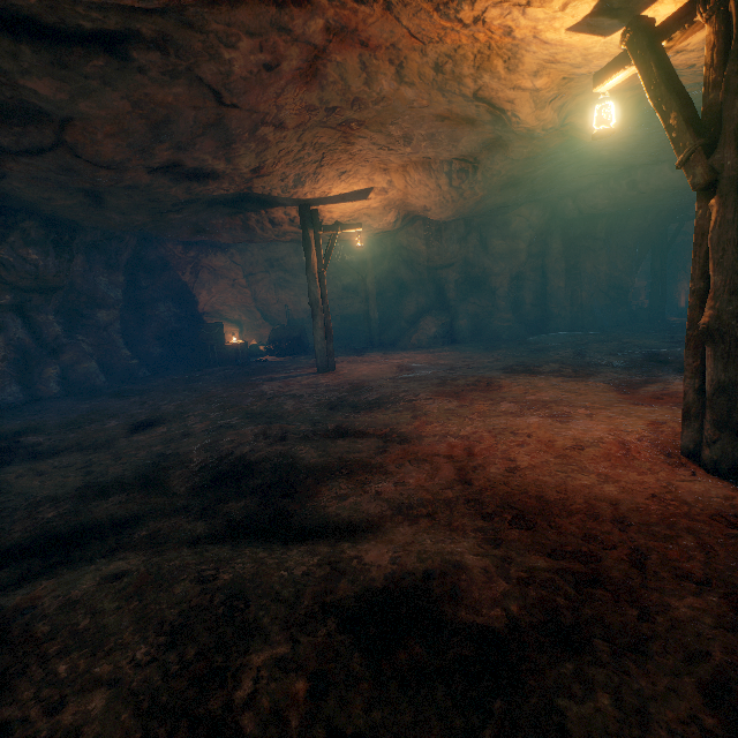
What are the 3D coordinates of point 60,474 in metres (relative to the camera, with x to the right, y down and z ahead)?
(-3.97, 1.36, 4.75)

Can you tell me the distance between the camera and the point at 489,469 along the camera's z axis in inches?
152

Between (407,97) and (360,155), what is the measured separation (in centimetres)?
242

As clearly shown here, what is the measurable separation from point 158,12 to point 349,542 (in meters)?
5.80

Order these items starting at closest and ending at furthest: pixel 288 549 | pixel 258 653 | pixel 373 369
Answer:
pixel 258 653 → pixel 288 549 → pixel 373 369

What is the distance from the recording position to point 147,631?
2119mm

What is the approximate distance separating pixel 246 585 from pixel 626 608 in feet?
7.41

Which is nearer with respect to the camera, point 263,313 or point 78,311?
point 78,311

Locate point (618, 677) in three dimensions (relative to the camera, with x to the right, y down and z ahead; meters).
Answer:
(1.13, 1.40, 1.67)

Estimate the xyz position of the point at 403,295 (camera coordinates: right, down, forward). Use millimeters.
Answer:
(1609, -3463, 17453)

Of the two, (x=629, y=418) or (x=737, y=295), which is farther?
(x=629, y=418)

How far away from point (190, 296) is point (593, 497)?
18.2 m

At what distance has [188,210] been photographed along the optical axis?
32.2 feet

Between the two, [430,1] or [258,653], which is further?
[430,1]

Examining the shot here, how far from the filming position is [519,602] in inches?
84.2

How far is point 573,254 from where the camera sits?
14773 mm

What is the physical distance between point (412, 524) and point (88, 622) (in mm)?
2249

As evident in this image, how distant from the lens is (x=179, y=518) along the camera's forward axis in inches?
141

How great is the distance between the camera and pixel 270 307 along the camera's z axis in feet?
64.1

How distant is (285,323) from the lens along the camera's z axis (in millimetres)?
19781

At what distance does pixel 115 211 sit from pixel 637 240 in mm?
18486

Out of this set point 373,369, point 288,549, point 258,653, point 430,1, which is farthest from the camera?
point 373,369

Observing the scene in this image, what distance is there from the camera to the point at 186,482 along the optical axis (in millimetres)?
4270
